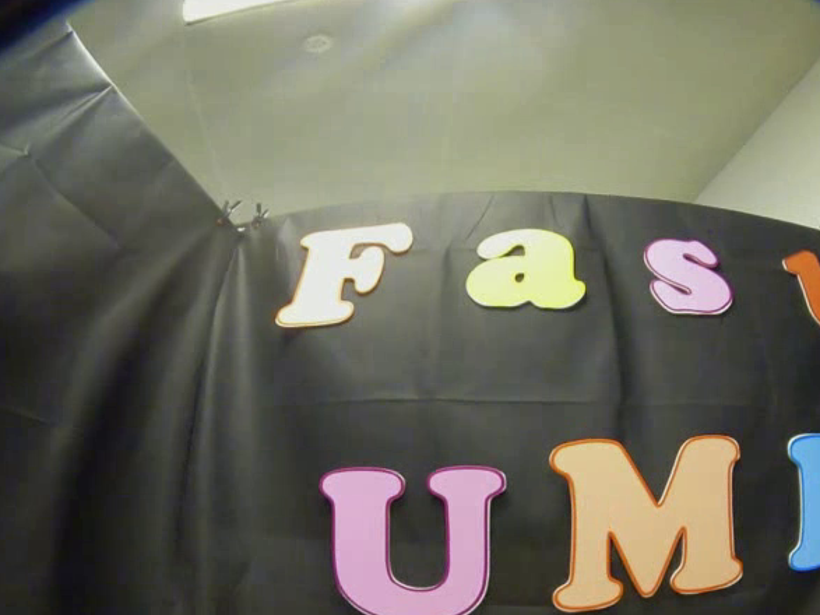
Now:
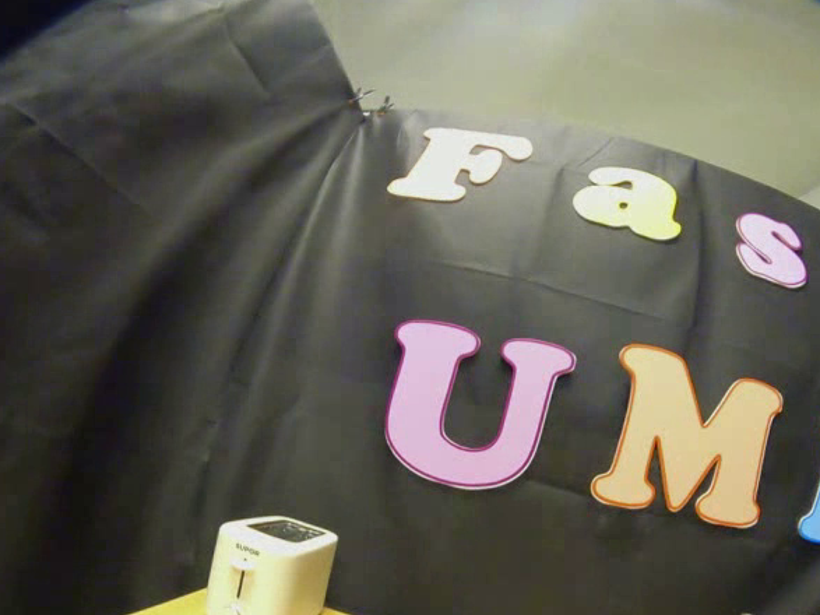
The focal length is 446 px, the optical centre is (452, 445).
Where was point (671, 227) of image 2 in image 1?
[574, 288]
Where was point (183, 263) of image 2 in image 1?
[93, 459]
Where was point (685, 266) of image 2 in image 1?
[599, 329]
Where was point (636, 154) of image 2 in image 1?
[521, 209]
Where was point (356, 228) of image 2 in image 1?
[257, 372]
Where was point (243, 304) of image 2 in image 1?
[168, 476]
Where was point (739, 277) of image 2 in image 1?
[661, 321]
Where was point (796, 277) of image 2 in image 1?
[721, 299]
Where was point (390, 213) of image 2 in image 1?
[285, 349]
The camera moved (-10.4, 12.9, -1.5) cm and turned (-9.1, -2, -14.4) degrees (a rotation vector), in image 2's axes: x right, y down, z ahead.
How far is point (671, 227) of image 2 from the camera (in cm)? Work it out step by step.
Same point in image 1: (574, 288)
Lens distortion: too large to triangulate
Depth ≈ 79.2 cm
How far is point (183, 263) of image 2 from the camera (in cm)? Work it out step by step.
Same point in image 1: (93, 459)
Lens distortion: too large to triangulate
Depth ≈ 57.1 cm
